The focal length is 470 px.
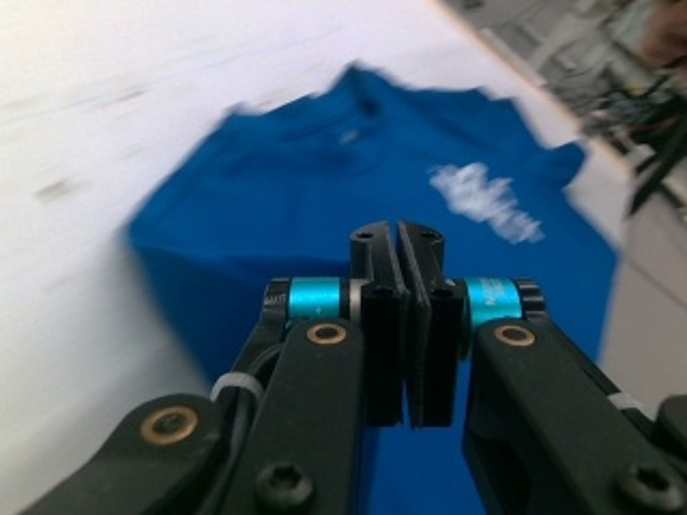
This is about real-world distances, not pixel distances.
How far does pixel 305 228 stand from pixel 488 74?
365mm

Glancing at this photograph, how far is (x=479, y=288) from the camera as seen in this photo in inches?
3.47

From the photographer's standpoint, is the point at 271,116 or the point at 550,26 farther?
the point at 550,26

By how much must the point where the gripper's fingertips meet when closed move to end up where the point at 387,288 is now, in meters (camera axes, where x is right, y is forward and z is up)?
(-0.004, -0.024, -0.004)

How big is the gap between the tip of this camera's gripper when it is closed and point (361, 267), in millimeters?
12

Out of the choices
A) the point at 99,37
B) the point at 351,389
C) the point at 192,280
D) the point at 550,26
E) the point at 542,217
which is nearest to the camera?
the point at 351,389

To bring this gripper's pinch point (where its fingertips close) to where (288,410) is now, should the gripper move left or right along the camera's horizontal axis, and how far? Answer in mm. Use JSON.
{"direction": "left", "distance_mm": 19}

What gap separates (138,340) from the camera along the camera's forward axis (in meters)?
0.173

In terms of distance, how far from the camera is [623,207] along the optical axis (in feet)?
1.539

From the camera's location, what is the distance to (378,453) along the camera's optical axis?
187 millimetres

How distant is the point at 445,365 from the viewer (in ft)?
0.280

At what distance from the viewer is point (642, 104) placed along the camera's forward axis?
2.603 meters

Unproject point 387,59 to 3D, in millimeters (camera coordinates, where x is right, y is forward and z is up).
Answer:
(39, 405, 173)

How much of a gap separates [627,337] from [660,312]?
35.6cm

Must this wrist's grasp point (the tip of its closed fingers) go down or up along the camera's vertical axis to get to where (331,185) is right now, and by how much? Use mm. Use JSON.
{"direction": "up", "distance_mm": 43}

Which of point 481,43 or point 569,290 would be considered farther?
point 481,43

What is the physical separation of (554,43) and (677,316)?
5.316 feet

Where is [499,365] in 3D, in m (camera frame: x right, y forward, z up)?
(0.023, 0.067, -0.016)

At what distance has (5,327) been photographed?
155mm

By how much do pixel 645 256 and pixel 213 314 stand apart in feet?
7.811

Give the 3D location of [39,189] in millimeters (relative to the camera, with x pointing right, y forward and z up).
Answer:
(-122, 189, 27)

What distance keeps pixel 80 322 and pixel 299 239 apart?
10.4 cm

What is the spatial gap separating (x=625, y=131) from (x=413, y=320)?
313.7cm

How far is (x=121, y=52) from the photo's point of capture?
25.6 cm

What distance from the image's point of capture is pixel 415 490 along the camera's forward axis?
0.186m

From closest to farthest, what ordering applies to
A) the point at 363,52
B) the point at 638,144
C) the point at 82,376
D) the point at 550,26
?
the point at 82,376, the point at 363,52, the point at 638,144, the point at 550,26

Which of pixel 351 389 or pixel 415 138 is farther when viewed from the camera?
pixel 415 138
